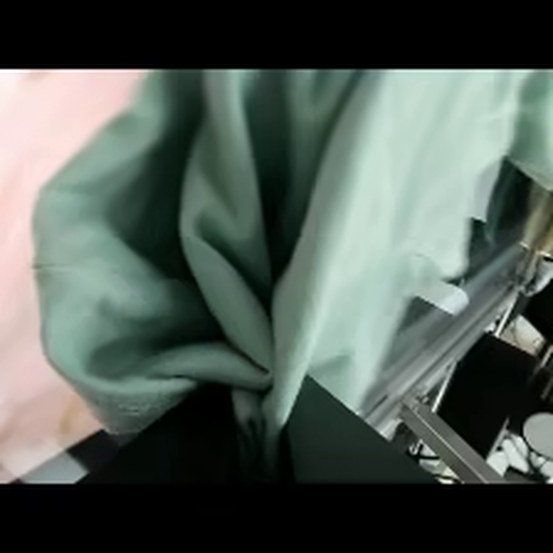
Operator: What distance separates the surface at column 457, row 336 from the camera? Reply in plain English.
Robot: The photo places the surface at column 457, row 336 at a depth of 65.5 centimeters.
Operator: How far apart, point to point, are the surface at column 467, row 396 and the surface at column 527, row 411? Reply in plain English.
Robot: Taking depth into account, the surface at column 467, row 396 and the surface at column 527, row 411 are 6.2 centimeters apart.
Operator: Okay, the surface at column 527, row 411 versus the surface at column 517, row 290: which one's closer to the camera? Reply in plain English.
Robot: Weighing the surface at column 527, row 411 against the surface at column 517, row 290 for camera distance, the nearer is the surface at column 527, row 411.
